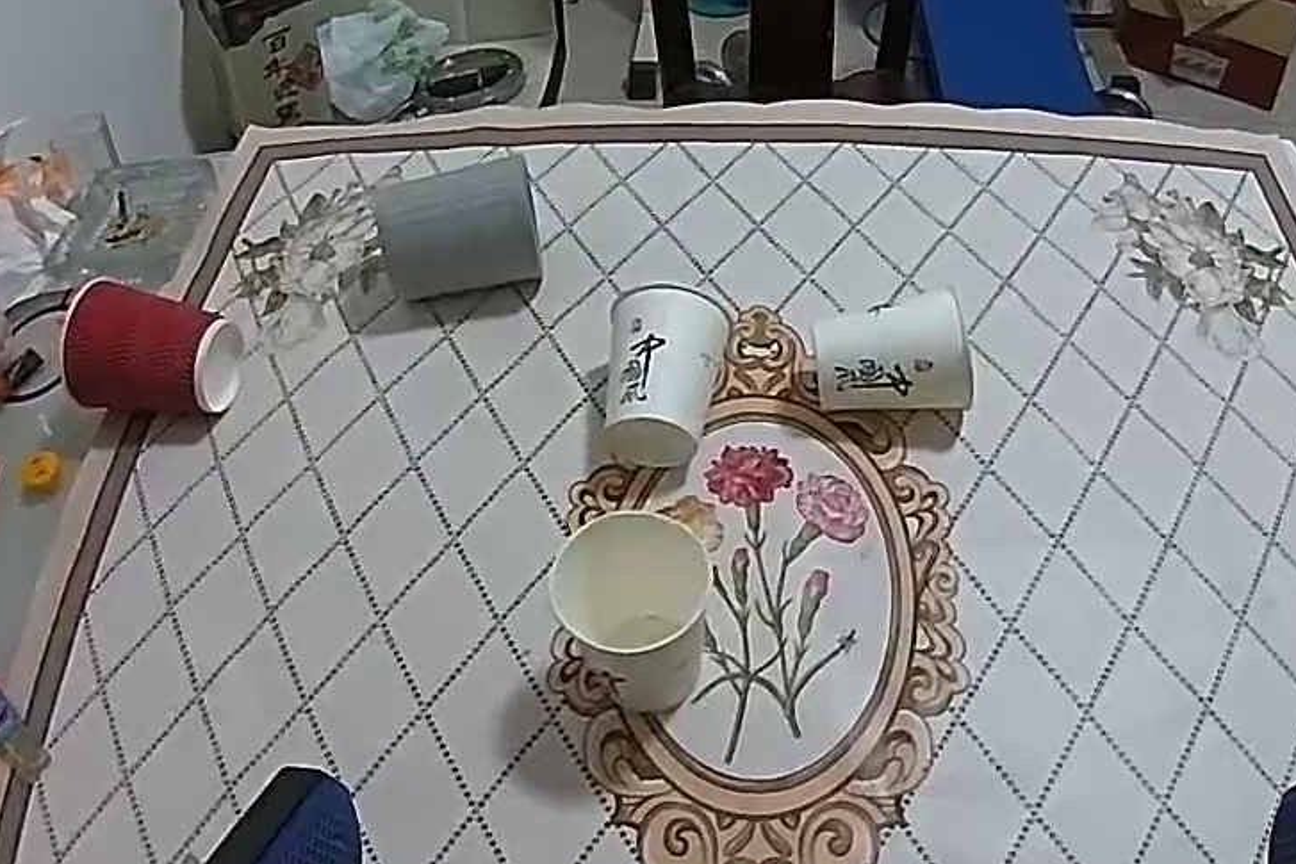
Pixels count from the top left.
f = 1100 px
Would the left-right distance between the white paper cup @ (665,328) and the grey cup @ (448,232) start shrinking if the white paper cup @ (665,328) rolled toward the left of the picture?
yes
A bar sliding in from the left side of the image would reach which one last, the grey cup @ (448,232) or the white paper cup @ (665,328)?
the white paper cup
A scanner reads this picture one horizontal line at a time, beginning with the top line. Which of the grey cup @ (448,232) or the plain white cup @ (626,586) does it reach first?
the grey cup
